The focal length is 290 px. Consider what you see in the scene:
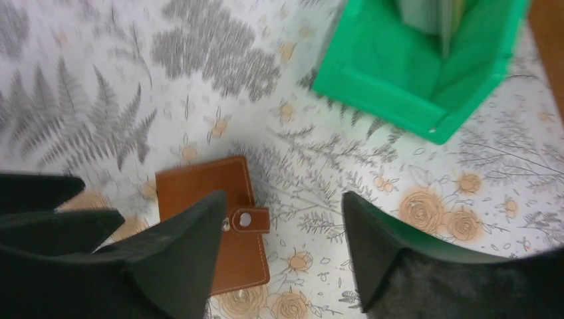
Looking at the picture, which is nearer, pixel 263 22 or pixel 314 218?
pixel 314 218

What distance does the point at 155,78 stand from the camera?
257 mm

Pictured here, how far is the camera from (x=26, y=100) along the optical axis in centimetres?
24.6

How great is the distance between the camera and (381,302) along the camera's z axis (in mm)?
91

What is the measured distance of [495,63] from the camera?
19.6cm

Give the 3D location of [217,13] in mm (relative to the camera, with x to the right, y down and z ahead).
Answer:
(-64, -141, 269)

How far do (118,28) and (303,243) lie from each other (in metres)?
0.26

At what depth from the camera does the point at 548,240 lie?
264 millimetres

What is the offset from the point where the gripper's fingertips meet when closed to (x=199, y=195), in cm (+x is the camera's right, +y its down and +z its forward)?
(-6.7, 0.8, 7.9)

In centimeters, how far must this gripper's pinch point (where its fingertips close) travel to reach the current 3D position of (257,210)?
8.1

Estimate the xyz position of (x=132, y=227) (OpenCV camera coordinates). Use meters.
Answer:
(-0.127, 0.054, 0.239)

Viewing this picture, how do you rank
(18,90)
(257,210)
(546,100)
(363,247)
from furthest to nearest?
1. (546,100)
2. (18,90)
3. (257,210)
4. (363,247)

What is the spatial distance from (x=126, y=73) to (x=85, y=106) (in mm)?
45

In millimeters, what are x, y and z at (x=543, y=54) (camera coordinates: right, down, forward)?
(257, -108, 284)

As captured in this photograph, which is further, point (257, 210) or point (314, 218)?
point (314, 218)

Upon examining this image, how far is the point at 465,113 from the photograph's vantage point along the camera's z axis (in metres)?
0.21

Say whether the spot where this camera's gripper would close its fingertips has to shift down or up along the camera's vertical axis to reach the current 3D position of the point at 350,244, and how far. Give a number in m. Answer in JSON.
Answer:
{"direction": "down", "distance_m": 0.019}

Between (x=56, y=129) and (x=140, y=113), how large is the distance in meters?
0.07

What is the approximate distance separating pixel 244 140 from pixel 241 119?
0.062ft

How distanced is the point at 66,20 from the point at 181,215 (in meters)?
0.27

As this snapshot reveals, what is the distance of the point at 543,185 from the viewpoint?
0.27 m

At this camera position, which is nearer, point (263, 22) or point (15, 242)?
point (15, 242)

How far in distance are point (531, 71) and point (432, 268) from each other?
33.4cm

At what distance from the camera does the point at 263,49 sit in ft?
0.88

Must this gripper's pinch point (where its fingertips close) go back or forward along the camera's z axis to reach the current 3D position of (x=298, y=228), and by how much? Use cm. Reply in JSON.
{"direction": "forward", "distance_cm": 9.9}

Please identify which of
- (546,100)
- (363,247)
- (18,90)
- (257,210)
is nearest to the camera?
(363,247)

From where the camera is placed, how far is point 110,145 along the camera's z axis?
24.6cm
